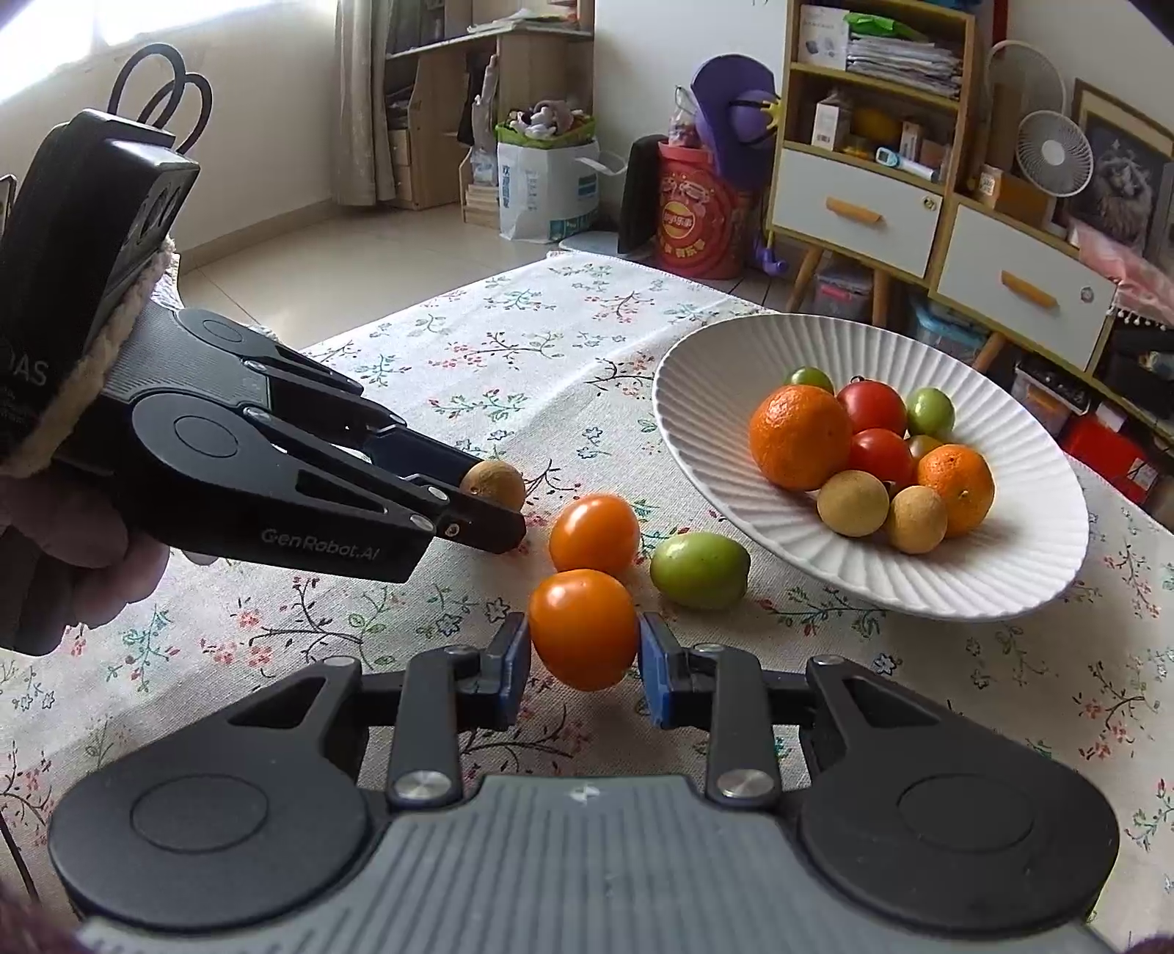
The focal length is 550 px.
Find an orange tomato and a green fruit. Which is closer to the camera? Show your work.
Orange tomato: pixel (585, 630), depth ≈ 13.5 cm
Green fruit: pixel (703, 571), depth ≈ 17.4 cm
Depths: 13.5 < 17.4
Answer: orange tomato
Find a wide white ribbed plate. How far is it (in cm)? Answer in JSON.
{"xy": [1000, 571], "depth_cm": 15.5}
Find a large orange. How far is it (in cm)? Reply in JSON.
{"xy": [800, 432], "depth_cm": 18.5}
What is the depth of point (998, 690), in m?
0.153
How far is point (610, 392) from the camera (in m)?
0.285
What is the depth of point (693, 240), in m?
1.218
